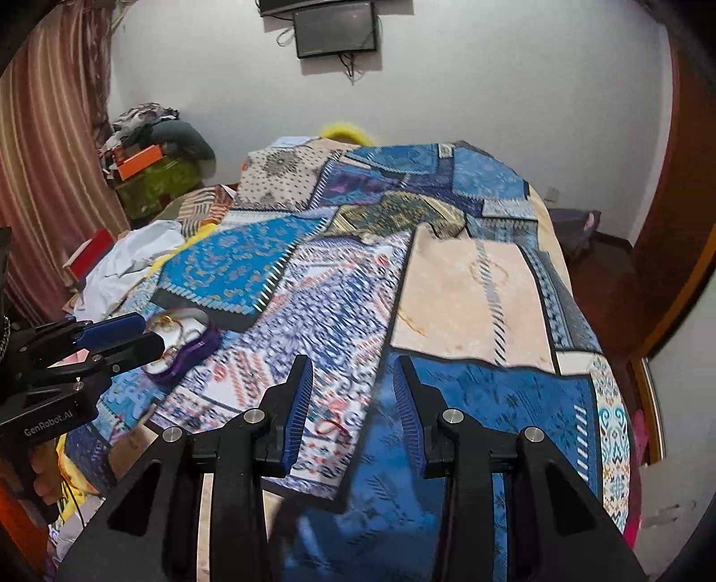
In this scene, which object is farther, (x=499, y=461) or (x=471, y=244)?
(x=471, y=244)

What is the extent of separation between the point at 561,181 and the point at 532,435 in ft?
5.897

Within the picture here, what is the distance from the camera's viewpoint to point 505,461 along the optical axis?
0.060 metres

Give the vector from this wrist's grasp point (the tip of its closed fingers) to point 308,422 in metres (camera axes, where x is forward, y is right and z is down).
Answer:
(0.051, -0.030, 0.053)

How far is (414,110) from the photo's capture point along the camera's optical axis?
1155mm

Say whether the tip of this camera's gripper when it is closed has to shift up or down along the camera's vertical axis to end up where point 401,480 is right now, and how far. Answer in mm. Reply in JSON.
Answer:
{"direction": "down", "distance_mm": 70}

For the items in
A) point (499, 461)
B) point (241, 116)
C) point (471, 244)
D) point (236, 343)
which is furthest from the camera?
point (241, 116)

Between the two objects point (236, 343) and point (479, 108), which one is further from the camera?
point (479, 108)

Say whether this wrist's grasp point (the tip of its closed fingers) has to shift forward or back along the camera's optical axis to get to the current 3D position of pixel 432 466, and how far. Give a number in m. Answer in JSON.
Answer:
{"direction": "back", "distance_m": 0.066}

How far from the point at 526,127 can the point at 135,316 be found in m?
1.677

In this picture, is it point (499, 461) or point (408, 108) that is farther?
point (408, 108)

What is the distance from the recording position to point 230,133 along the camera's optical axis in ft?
4.537

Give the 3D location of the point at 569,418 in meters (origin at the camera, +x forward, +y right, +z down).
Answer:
(0.158, 0.184, 0.102)

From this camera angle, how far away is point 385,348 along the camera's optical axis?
223 millimetres

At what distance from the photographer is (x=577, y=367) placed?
0.195 m

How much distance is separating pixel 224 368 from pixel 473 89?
1.522 metres

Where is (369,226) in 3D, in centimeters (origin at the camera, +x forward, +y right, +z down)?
(45.6, 3.4, -11.7)

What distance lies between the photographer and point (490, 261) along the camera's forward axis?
0.329 metres

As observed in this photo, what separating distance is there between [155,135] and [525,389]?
1848mm

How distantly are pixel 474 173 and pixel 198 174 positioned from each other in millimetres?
1732

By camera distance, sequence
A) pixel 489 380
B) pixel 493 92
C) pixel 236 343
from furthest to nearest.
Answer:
pixel 493 92 > pixel 236 343 > pixel 489 380

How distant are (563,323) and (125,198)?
2067 millimetres

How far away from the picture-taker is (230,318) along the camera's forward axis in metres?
0.316

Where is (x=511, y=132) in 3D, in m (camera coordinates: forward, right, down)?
(1.089, 0.865, -0.871)

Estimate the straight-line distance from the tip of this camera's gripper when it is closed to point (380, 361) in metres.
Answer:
0.087

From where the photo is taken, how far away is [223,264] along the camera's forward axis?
38.6 centimetres

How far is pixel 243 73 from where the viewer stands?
109.4 cm
